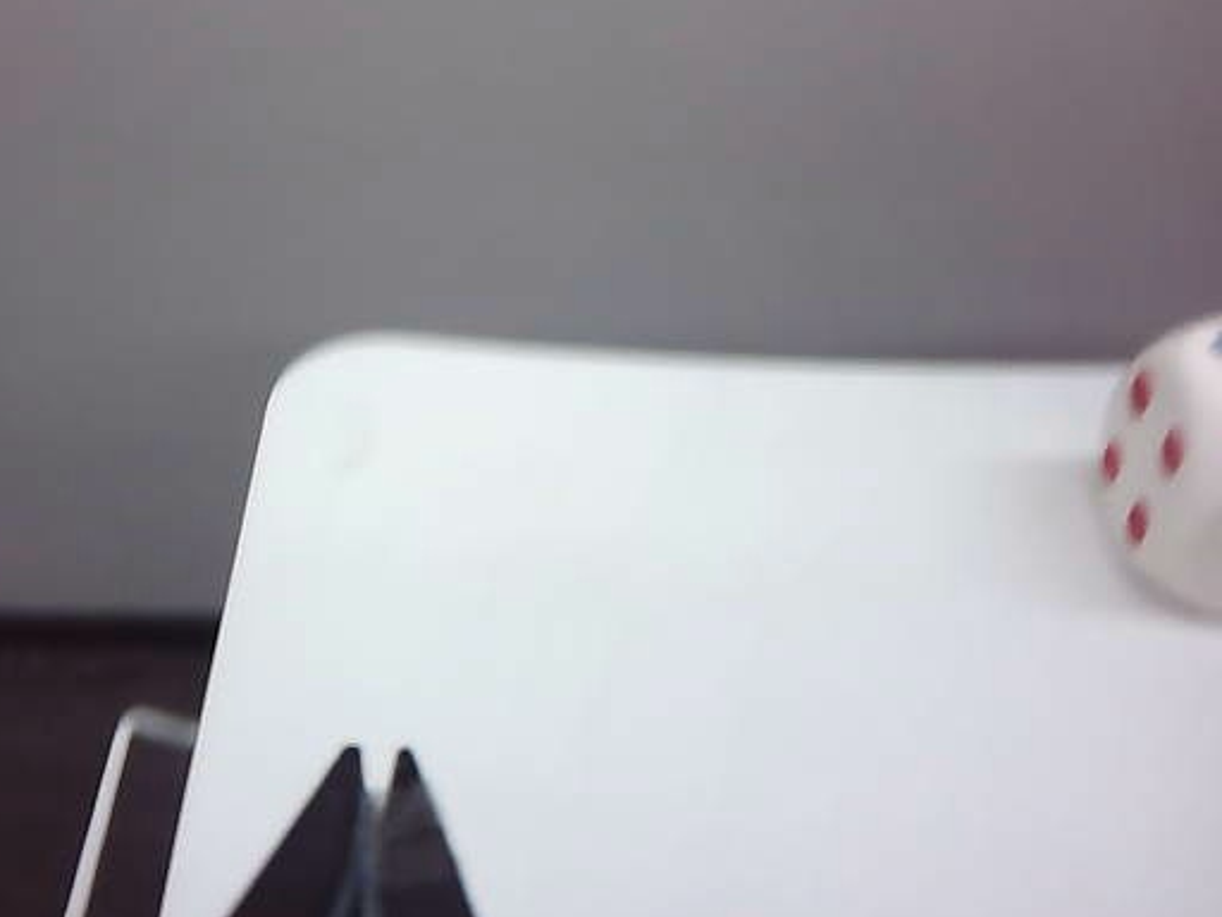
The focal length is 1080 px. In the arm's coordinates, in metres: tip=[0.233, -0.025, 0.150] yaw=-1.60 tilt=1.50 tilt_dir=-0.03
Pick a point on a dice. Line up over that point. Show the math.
Dice: pixel (1161, 454)
Spot straight below the gripper: below the image
Error right in the image ≈ 0.240 m
Error up in the image ≈ 0.240 m
Image right, in the arm's axes = (cos(yaw), sin(yaw)) = (cos(-1.60), sin(-1.60)) = (-0.029, -1.000)
Image up, in the arm's axes = (-sin(yaw), cos(yaw)) = (1.000, -0.029)
Move = error right × image right + error up × image up = 0.240 × (-0.029, -1.000) + 0.240 × (1.000, -0.029) = (0.233, -0.247) m
Target = tip + move = (0.233, -0.025) + (0.233, -0.247) = (0.466, -0.272) m
Length of the move = √(0.233² + (-0.247)²) = 0.340 m
Lined up already (within 0.02 m)? 0.340 ≥ 0.02, so no
